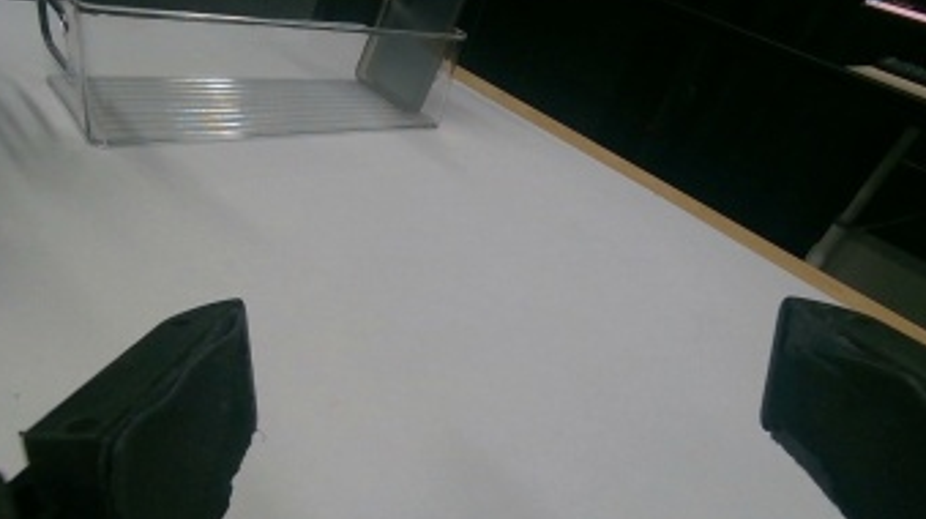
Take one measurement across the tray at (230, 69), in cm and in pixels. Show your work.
Physical size: about 25.1 cm
Opposite edges: (50, 53), (452, 53)
Apparent size = 452 - 50 = 402 px
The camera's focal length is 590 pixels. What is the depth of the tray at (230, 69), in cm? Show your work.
Depth = focal length * physical size / apparent size = 590 * 25.1 / 402 = 36.8 cm
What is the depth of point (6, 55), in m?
0.370
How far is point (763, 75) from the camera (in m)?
1.525
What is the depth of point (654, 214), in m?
0.452
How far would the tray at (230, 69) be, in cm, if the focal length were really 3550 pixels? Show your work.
Depth = focal length * physical size / apparent size = 3550 * 25.1 / 402 = 221.7 cm
